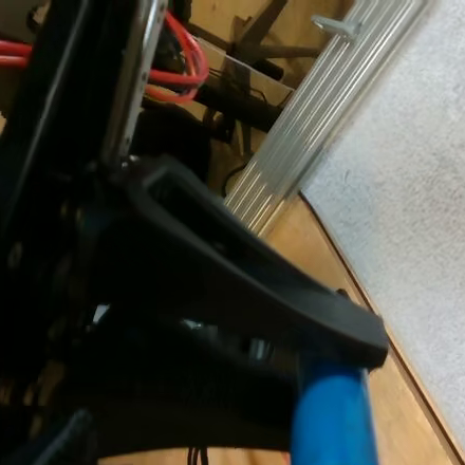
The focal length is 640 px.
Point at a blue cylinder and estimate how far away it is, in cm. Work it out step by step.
Location: (333, 446)
Edges: (292, 434), (373, 434)
Span in the image = 373 - 292 = 81 px
Real span: about 1.7 cm
Distance = focal length * real span / span in the image = 640 * 1.7 / 81 = 13.4 cm
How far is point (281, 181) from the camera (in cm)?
62.2
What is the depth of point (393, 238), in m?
0.502
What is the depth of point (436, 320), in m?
0.448
